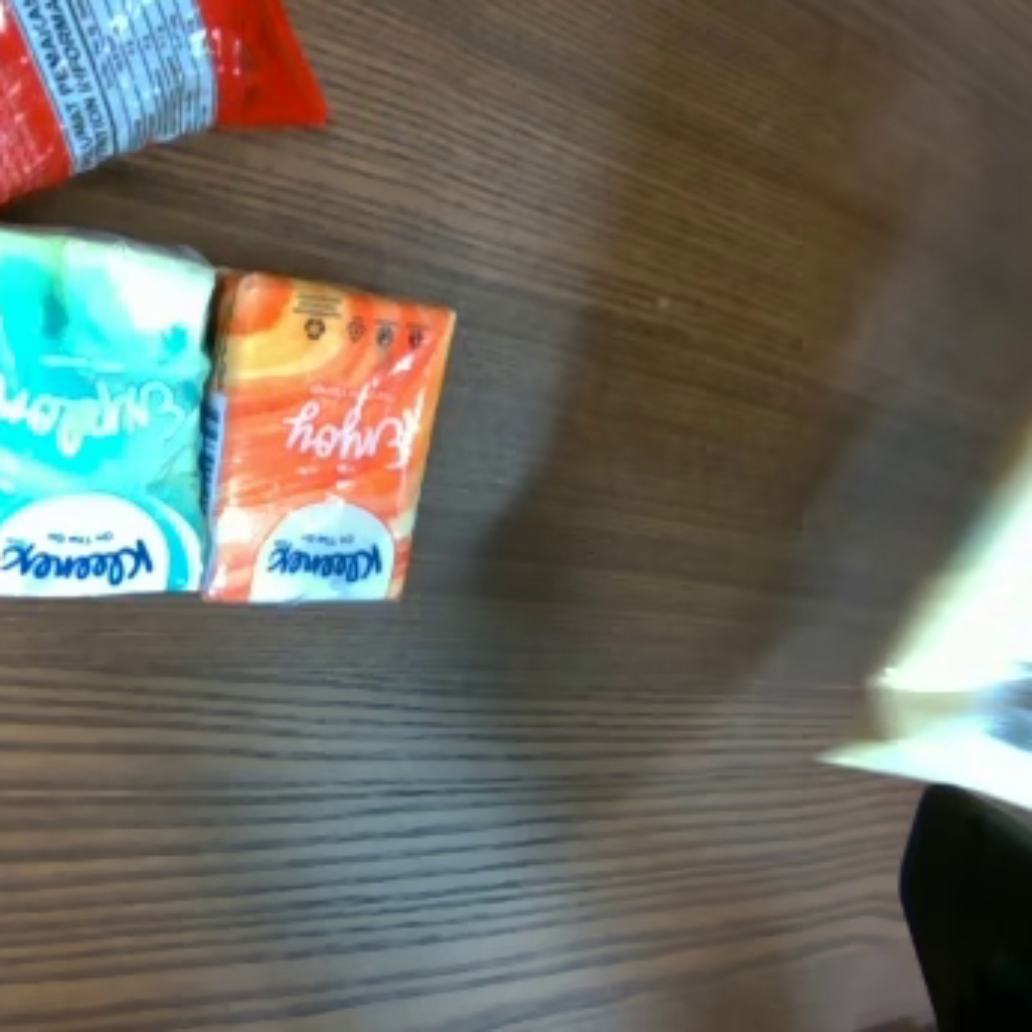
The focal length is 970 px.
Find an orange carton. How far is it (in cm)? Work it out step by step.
Pixel: (332, 356)
Opposite edges: (289, 601), (340, 292)
Apparent size = sqrt((340 - 289)^2 + (601 - 292)^2) = 313 px
Actual size: about 7.2 cm
Depth = focal length * actual size / apparent size = 970 * 7.2 / 313 = 22.3 cm
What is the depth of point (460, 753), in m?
0.310
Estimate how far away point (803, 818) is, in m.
0.420
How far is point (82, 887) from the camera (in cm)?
25.8
